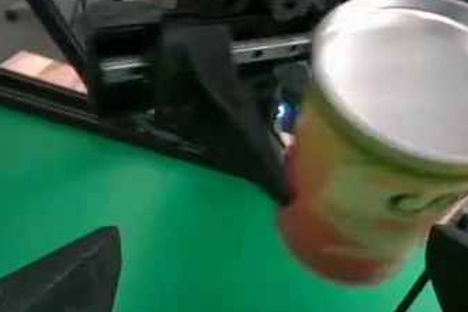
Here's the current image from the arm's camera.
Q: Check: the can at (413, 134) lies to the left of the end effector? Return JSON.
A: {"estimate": false}
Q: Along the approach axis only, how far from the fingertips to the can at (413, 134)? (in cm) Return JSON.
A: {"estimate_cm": 2.4}
